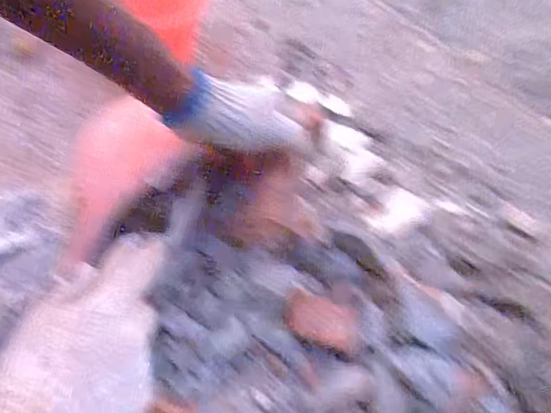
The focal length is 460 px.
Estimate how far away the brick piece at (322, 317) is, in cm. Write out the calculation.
Endpoints: (284, 309), (359, 337)
True span: about 8.5 cm
Span in the image = sqrt((359 - 284)^2 + (337 - 309)^2) = 80 px
Depth = focal length * true span / span in the image = 460 * 8.5 / 80 = 48.9 cm
